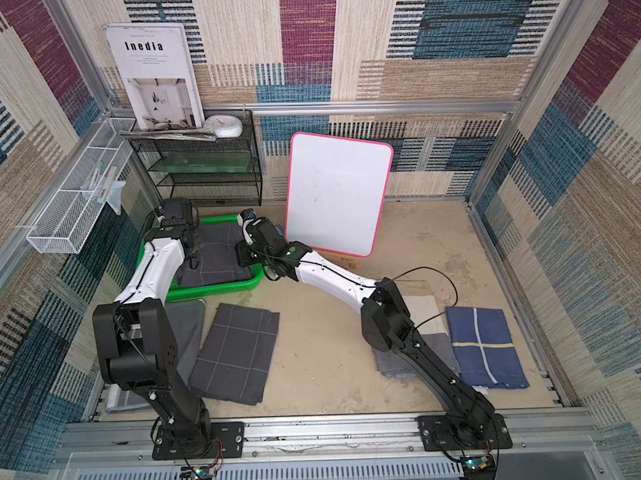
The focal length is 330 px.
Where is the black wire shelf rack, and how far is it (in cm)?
(224, 170), 95.3 cm
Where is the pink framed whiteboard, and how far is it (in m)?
(351, 192), 0.954 m
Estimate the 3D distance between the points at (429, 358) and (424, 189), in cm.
75.1
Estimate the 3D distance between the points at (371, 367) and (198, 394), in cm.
44.0
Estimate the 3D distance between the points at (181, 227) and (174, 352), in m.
0.251
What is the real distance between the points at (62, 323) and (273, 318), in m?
0.505
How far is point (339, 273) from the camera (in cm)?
67.7
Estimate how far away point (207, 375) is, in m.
0.827
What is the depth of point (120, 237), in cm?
101.1
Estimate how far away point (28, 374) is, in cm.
67.4
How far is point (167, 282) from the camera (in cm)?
57.5
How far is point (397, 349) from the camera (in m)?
0.644
